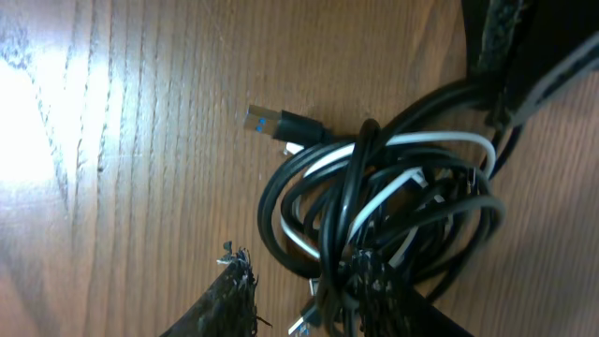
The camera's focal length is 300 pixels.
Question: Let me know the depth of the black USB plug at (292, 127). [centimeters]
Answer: 15.4 centimeters

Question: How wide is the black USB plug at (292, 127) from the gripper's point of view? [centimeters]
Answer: 1.4 centimeters

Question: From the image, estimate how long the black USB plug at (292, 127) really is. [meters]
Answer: 0.046 meters

